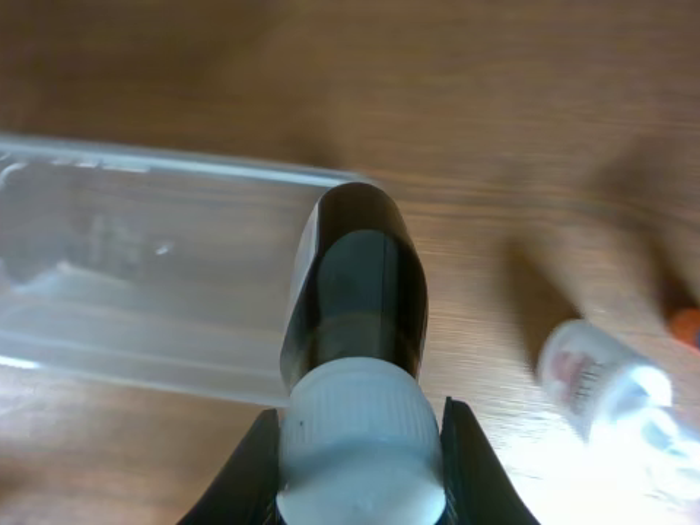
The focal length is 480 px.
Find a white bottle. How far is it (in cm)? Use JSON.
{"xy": [607, 387], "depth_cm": 25.5}
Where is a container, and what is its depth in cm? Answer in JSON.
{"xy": [89, 260], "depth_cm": 37.0}
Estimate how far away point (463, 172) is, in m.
0.333
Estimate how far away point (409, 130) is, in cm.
33.3
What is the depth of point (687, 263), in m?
0.326
